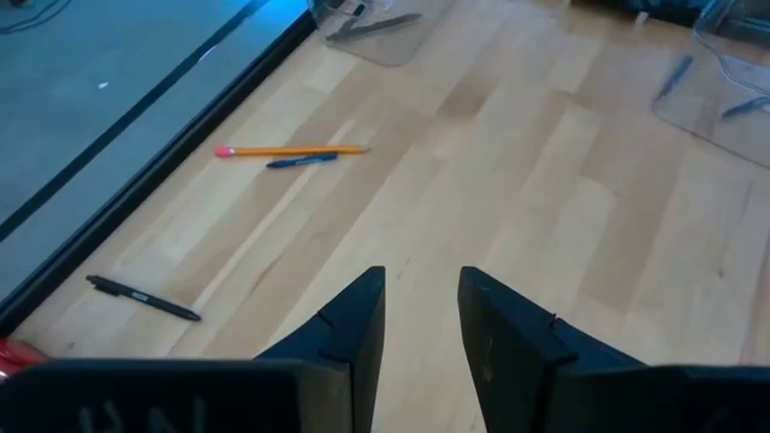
How far forward until the jaws are level with the black pen near <105, 284> (metres)? Roughly is fine.
0.27
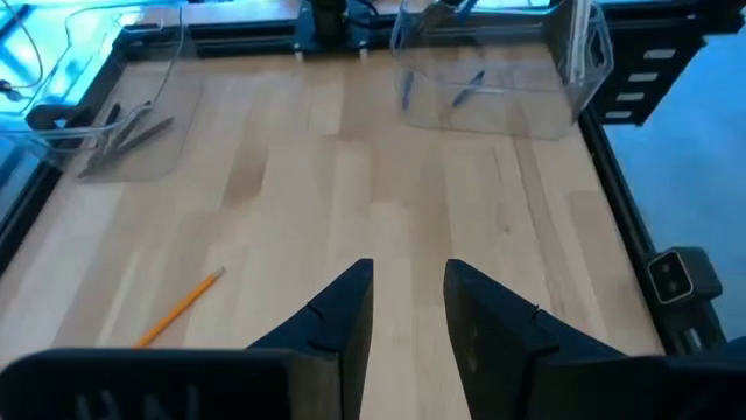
How far forward until the jaws are level with the orange pencil (metres)? Roughly is fine.
0.27
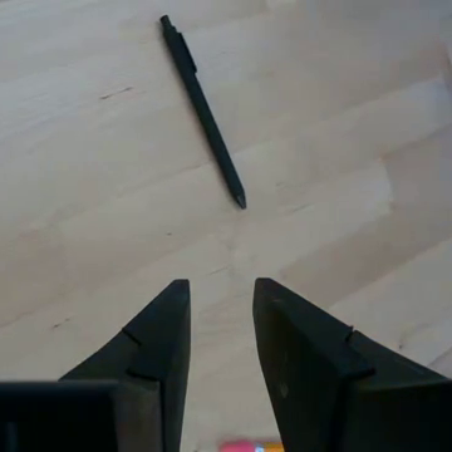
How far forward until the jaws are level with the black pen near <173, 38> (metres)? Roughly is fine.
0.22
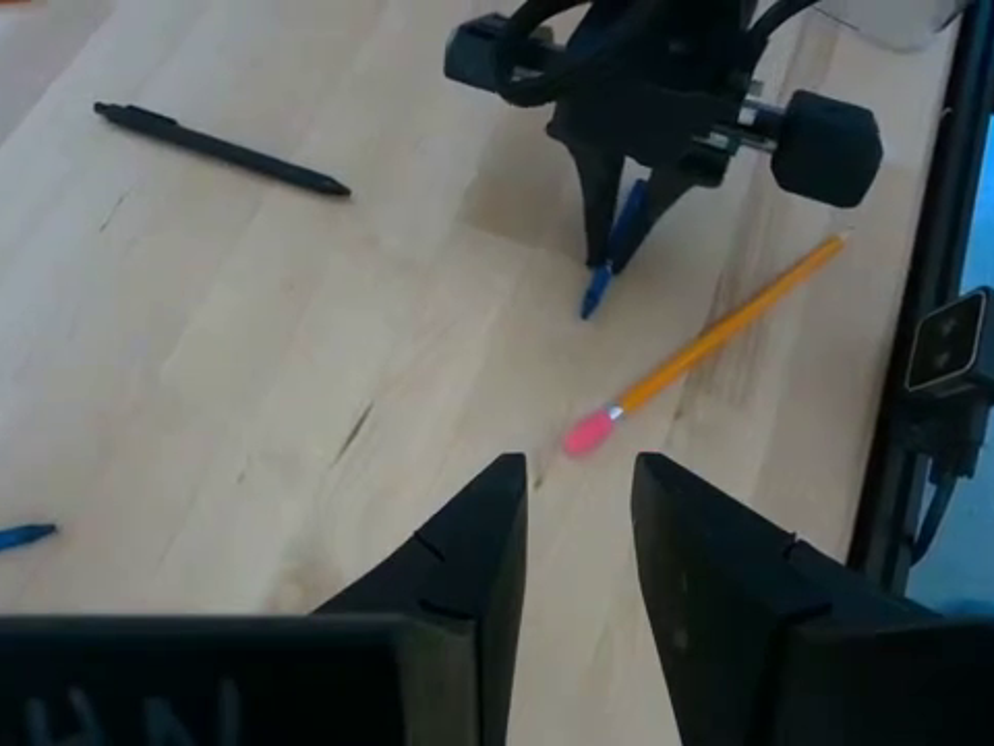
How far forward until the jaws are level with the black pen near <131, 117> (metres)? Roughly is fine.
0.28
